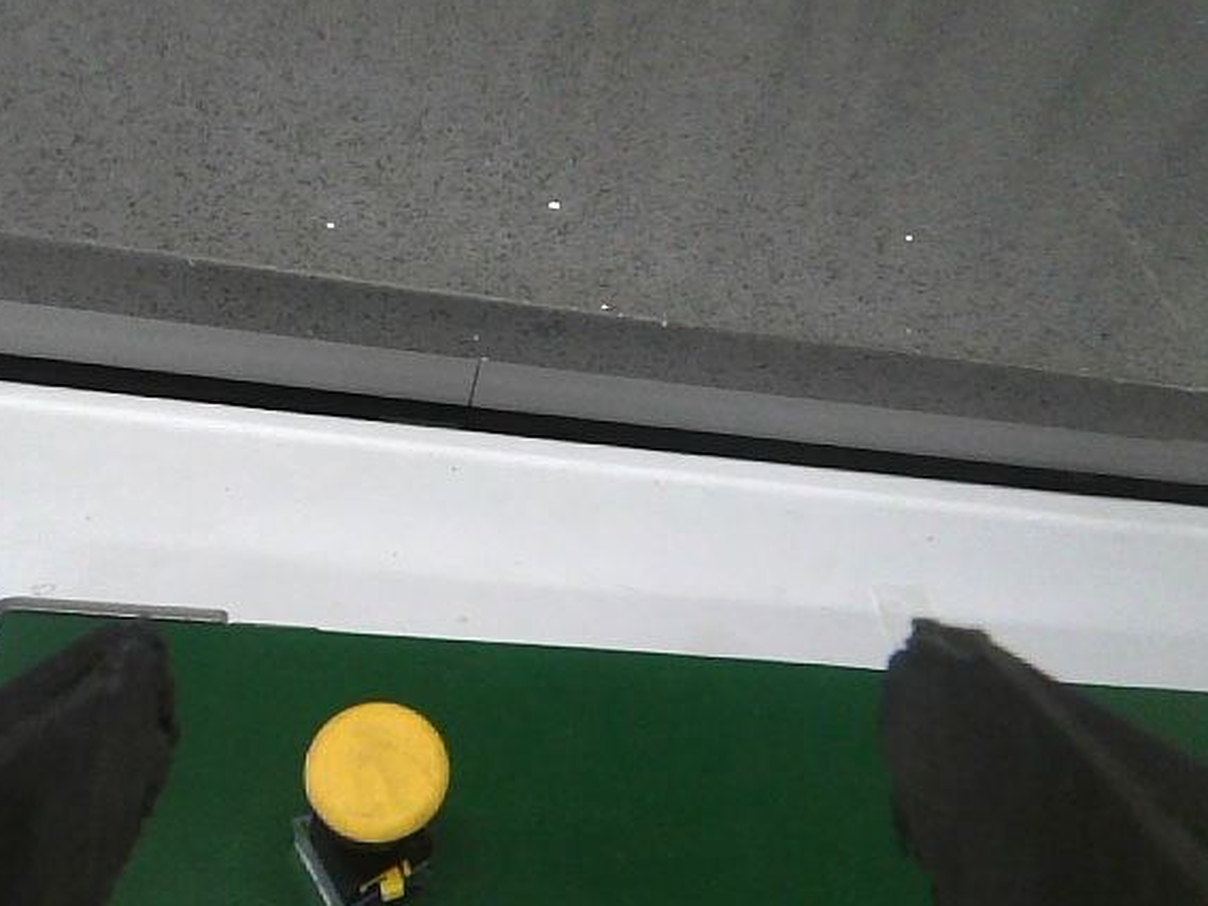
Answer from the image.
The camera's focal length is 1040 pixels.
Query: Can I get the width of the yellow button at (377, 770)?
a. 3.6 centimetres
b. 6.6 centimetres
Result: a.
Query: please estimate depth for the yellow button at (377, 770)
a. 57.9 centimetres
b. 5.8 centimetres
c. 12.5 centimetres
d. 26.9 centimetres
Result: d.
